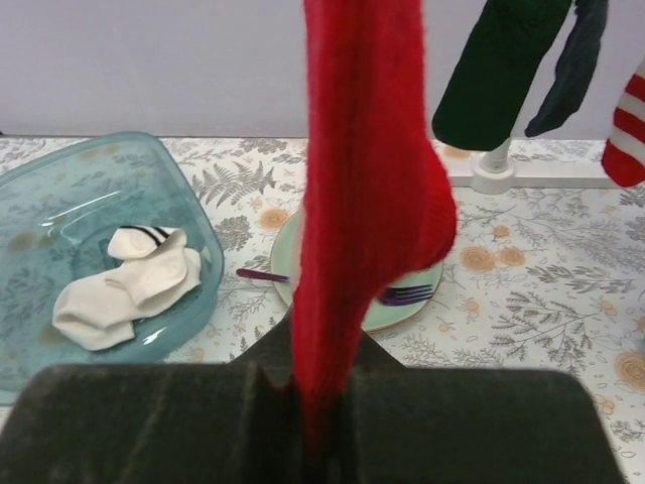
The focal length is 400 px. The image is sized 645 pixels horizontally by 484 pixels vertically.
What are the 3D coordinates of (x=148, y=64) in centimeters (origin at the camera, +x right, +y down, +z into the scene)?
(-27.3, -28.5, 61.4)

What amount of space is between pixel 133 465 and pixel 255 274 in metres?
0.42

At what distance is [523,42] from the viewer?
29.4 centimetres

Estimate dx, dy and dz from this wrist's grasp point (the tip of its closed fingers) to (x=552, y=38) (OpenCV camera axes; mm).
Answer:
(175, -176, 146)

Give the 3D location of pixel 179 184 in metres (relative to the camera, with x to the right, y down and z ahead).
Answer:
(-0.175, -0.076, 0.482)

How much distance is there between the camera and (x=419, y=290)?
422 millimetres

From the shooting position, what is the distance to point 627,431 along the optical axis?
0.34 meters

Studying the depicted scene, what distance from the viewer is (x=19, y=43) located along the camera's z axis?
0.62m

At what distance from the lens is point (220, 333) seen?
0.43 m

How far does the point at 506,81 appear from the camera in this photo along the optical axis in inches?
12.60

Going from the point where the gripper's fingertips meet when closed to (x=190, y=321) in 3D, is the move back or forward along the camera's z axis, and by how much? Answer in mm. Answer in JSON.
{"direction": "forward", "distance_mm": 250}

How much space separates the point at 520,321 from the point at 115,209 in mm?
552

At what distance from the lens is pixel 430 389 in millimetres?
33

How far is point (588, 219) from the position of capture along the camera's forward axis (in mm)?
488

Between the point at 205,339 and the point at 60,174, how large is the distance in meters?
0.43

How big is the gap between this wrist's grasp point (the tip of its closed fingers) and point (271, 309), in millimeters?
306

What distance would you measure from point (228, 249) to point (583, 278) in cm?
41.8

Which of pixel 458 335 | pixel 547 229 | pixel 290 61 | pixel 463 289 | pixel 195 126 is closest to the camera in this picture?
pixel 458 335

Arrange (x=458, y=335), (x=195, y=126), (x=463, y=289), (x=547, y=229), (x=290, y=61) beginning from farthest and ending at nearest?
1. (x=195, y=126)
2. (x=290, y=61)
3. (x=547, y=229)
4. (x=463, y=289)
5. (x=458, y=335)

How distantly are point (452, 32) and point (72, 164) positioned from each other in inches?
24.39

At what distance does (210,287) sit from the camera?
37.5 cm

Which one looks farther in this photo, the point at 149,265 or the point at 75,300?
the point at 149,265

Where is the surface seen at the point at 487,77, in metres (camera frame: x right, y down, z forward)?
(0.134, -0.138, 0.321)

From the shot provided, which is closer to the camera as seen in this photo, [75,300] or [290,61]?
[75,300]

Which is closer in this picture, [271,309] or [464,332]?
[464,332]

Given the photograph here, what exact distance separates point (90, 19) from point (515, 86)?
0.59m

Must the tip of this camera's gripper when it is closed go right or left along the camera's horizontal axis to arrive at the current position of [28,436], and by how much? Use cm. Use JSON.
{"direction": "left", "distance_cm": 2.1}
